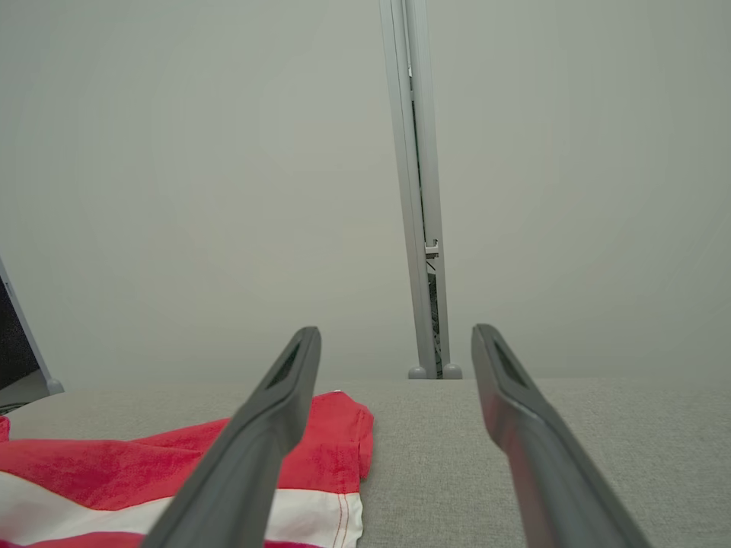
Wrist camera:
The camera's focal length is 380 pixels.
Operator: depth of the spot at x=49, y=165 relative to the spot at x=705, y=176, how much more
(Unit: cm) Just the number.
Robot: 24.7
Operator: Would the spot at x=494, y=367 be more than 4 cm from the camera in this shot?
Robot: yep
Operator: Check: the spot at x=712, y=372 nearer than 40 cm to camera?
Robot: nope
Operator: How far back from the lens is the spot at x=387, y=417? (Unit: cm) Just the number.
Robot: 38.6
